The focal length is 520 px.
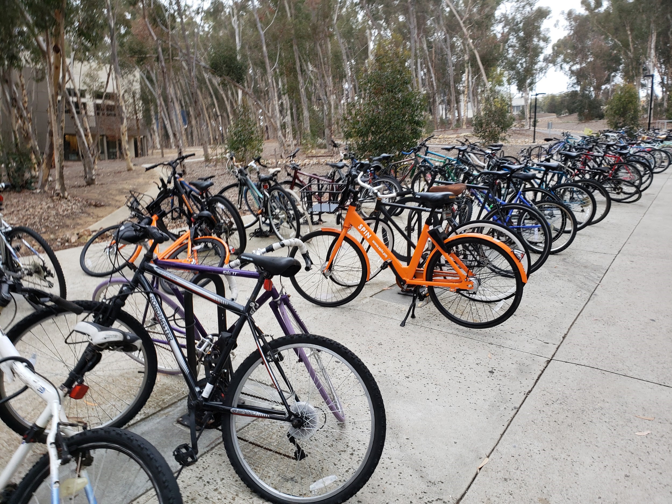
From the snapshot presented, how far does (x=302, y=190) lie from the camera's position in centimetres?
704

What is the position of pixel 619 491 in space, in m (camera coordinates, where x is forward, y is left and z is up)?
(2.29, -1.24, -1.04)

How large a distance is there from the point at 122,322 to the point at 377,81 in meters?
9.57

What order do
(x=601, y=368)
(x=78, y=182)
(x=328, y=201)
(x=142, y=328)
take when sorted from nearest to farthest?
(x=142, y=328) → (x=601, y=368) → (x=328, y=201) → (x=78, y=182)

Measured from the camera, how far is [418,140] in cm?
1259

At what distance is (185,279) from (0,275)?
1371 mm

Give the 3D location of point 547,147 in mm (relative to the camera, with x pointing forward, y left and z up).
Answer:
(18266, -7353, 3651)

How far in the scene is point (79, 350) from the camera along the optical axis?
2477 mm

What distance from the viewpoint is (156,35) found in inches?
830

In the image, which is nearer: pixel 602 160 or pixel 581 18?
pixel 602 160

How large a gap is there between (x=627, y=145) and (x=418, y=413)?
1123cm

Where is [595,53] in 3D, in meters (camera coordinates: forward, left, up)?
(43.09, -21.30, 16.32)

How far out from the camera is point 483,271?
4.00 m

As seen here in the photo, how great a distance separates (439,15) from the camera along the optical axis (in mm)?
35562

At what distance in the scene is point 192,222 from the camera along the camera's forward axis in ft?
17.4

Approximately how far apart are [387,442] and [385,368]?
0.80m

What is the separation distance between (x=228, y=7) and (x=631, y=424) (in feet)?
106

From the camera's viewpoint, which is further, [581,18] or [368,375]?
[581,18]

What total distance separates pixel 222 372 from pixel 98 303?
67cm

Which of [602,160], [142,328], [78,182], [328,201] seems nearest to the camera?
[142,328]

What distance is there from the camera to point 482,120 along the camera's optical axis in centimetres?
2003

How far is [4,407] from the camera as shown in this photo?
252 centimetres

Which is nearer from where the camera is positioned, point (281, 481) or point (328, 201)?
point (281, 481)
